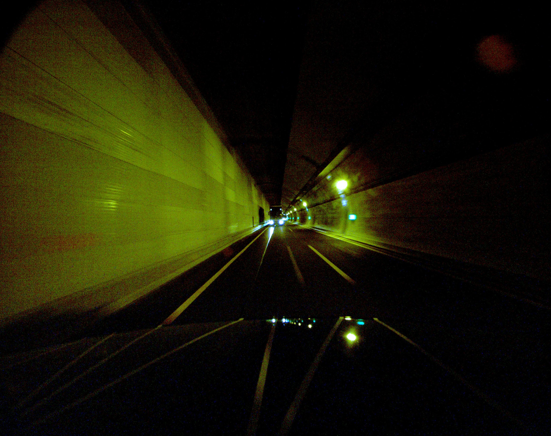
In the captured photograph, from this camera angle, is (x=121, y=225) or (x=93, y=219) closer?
(x=93, y=219)

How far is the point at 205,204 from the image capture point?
33.5ft

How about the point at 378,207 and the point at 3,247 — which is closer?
the point at 3,247

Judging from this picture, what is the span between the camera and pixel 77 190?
12.0ft

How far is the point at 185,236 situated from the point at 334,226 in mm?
14597

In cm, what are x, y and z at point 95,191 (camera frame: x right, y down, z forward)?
(-377, -58, 402)

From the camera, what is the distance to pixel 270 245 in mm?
11724

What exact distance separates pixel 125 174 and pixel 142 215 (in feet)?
3.73

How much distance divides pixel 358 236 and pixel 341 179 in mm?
4278

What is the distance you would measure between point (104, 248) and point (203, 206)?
592 centimetres

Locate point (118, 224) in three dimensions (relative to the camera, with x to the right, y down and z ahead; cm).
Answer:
(-372, 10, 457)

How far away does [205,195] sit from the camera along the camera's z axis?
33.5 ft

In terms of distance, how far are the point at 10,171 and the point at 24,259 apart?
4.16 feet

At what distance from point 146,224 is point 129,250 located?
0.94 meters

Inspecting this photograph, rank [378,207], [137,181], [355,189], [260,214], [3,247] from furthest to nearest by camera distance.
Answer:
[260,214] → [355,189] → [378,207] → [137,181] → [3,247]

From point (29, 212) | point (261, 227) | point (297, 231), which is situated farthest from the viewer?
point (261, 227)

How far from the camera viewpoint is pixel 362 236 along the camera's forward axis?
12.4 meters

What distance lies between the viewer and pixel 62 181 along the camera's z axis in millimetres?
3427

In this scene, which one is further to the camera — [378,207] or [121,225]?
[378,207]

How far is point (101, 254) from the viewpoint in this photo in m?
4.10

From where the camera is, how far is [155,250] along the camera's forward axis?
5870 millimetres

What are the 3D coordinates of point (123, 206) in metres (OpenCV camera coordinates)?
(-3.74, -0.33, 4.74)

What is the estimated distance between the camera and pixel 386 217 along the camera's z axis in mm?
10065
